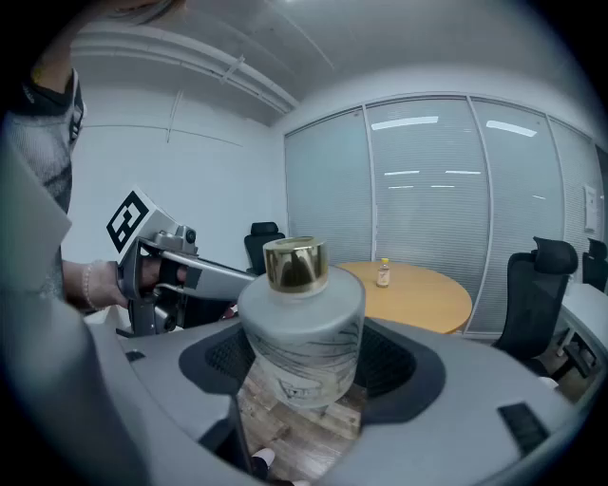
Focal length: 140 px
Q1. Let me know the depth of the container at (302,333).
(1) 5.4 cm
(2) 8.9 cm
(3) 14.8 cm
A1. (1)

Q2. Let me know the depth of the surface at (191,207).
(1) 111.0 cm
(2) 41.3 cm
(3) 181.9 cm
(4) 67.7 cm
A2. (1)

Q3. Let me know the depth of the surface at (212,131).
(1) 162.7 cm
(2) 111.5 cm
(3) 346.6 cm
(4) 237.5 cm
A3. (2)

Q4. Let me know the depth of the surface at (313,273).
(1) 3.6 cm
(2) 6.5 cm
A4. (2)

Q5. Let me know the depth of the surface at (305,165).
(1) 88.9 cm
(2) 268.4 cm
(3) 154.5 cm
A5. (3)

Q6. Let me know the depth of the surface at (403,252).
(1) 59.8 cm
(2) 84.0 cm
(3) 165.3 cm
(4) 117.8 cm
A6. (4)

